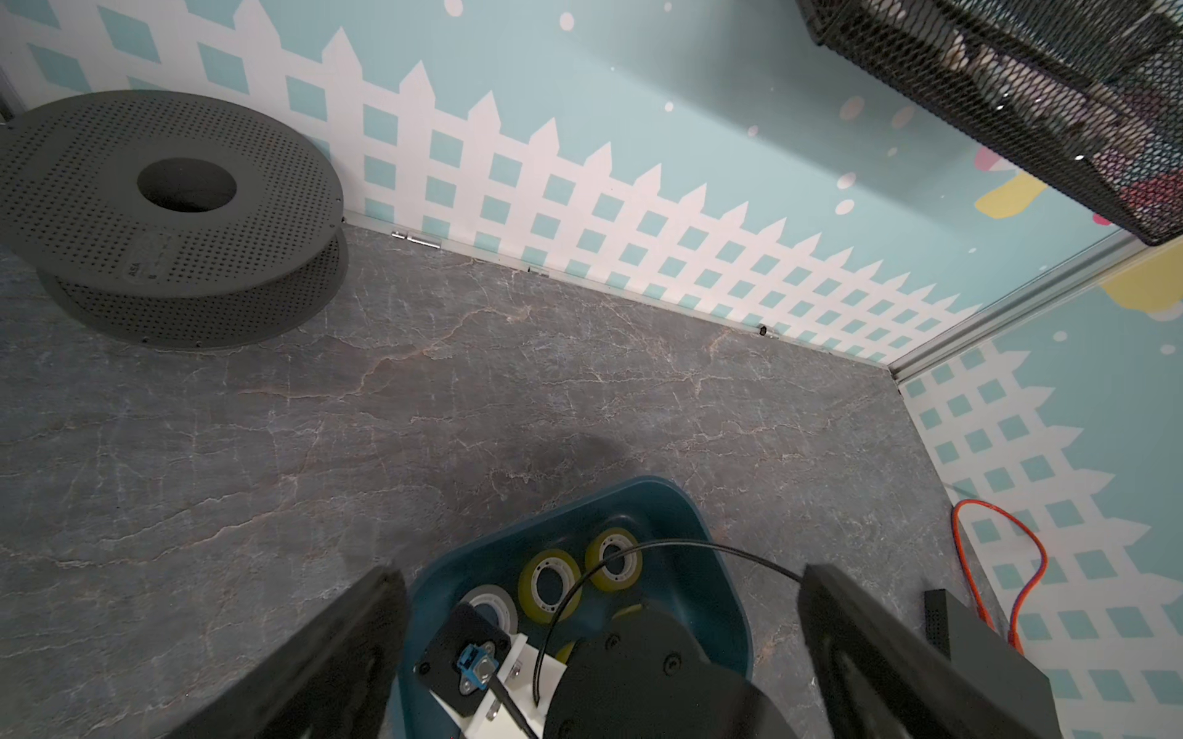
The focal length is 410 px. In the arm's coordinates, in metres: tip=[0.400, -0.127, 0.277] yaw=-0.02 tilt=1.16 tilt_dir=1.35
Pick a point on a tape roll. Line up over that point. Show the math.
Tape roll: at (552, 560)
Spot straight below the gripper: (490, 639)
Error right in the picture ≈ 0.067 m
Error up in the picture ≈ 0.061 m
Picture right, in the arm's axes = (cos(yaw), sin(yaw)) = (cos(-0.02), sin(-0.02)) = (1.000, -0.020)
Picture up, in the arm's axes = (-sin(yaw), cos(yaw)) = (0.020, 1.000)
Move = error right × picture right + error up × picture up = 0.067 × (1.000, -0.020) + 0.061 × (0.020, 1.000) = (0.068, 0.060) m
Target = tip + move = (0.400, -0.127) + (0.068, 0.060) = (0.468, -0.067) m
Distance to move = √(0.068² + 0.060²) = 0.091 m
Lined up before the move (within 0.02 m)? 0.091 ≥ 0.02, so no
